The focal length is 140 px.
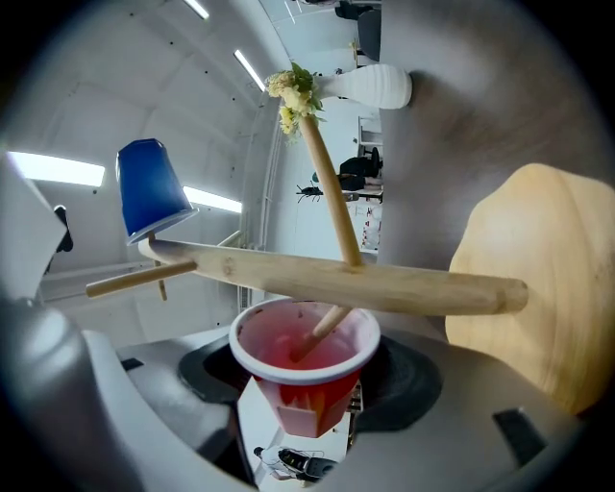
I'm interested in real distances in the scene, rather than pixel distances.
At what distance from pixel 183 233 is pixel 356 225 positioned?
132.40 inches

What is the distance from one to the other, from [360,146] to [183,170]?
3584mm

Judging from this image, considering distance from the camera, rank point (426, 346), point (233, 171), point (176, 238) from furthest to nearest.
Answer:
point (233, 171)
point (176, 238)
point (426, 346)

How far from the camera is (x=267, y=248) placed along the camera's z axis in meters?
3.347

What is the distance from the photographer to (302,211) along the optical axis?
11.433ft

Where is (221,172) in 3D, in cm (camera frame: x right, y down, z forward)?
(-183.1, -170.3, 260.5)

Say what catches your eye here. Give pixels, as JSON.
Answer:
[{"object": "red cup", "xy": [303, 370]}, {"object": "mug tree", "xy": [384, 284]}, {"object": "blue cup", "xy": [151, 187]}]

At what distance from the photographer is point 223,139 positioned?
7.955ft

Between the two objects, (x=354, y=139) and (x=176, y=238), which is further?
(x=354, y=139)

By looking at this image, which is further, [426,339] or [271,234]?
[271,234]

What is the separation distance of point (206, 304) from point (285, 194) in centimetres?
314.6

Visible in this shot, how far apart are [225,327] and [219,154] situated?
3864 mm

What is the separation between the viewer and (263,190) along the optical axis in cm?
368.3

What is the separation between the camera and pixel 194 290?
224.9 centimetres

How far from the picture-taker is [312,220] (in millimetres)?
3413

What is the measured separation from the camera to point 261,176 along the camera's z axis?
12.080 ft

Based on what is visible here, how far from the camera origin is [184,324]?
201.9cm

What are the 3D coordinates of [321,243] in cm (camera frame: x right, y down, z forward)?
(33.1, -20.1, 338.9)
